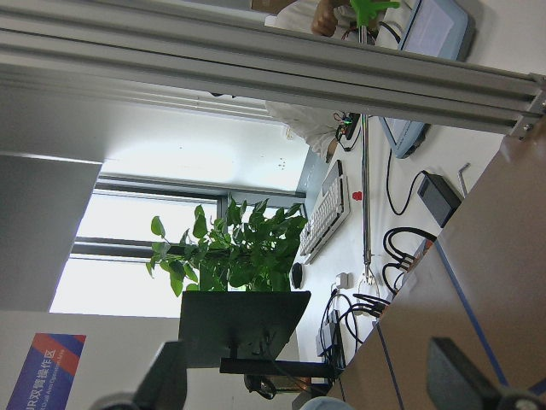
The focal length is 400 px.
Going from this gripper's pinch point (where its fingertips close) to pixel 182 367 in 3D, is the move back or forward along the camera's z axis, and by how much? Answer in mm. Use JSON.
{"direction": "back", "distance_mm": 19}

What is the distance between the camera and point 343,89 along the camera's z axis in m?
0.39

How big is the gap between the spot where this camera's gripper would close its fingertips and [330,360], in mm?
1063

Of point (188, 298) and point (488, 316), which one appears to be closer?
point (488, 316)

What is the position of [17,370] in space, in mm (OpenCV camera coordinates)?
(-1495, 960, 2288)

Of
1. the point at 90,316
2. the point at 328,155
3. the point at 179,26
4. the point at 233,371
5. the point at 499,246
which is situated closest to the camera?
the point at 179,26

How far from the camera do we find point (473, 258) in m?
0.52

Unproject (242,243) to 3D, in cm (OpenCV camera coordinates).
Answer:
(-25.6, 31.0, 316.8)

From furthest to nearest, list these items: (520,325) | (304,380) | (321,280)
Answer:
(321,280) > (304,380) > (520,325)

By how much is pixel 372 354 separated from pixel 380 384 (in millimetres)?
58

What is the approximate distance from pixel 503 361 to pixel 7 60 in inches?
23.44

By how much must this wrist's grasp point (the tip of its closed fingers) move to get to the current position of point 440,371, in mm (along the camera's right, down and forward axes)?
(44, -1, -26)

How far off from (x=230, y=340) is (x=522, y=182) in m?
0.87

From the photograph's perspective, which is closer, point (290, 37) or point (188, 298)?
point (290, 37)

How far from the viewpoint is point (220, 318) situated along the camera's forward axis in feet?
3.32

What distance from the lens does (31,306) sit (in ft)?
8.84

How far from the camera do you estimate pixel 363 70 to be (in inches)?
15.08

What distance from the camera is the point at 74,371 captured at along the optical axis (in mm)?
2351

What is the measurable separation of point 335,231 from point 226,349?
19.02 inches

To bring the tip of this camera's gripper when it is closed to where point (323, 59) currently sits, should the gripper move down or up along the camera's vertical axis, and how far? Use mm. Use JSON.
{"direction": "up", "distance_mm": 193}

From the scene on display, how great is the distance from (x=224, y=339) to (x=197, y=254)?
6.680ft

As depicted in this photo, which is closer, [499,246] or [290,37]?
[290,37]

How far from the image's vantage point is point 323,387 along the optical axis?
3.715ft

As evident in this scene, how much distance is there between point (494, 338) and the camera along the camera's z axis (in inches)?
18.69

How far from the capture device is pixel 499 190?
1.592ft

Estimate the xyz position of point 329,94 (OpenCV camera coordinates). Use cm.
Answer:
(5.5, -11.0, 39.5)

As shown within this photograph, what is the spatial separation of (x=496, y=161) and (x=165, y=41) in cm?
40.8
